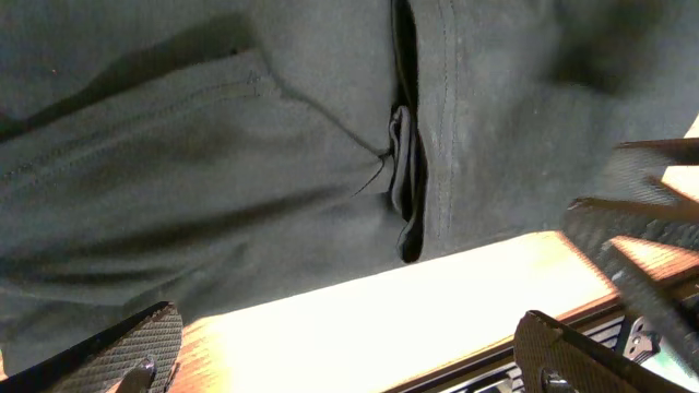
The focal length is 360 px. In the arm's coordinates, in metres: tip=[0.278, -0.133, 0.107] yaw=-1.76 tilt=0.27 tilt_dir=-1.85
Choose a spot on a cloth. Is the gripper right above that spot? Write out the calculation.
Cloth: at (265, 147)
Where the gripper would land: (297, 176)
Offset right in the image ≈ -0.014 m
Offset up in the image ≈ 0.018 m
Image right, in the arm's axes = (cos(yaw), sin(yaw)) = (cos(-1.76), sin(-1.76)) = (-0.188, -0.982)
Image up, in the arm's axes = (-sin(yaw), cos(yaw)) = (0.982, -0.188)
Move = offset right × image right + offset up × image up = -0.014 × (-0.188, -0.982) + 0.018 × (0.982, -0.188) = (0.020, 0.010) m
Target = tip + move = (0.278, -0.133) + (0.020, 0.010) = (0.298, -0.123) m
Distance to move = √(0.020² + 0.010²) = 0.022 m
Lined up (within 0.02 m)? 0.022 ≥ 0.02, so no
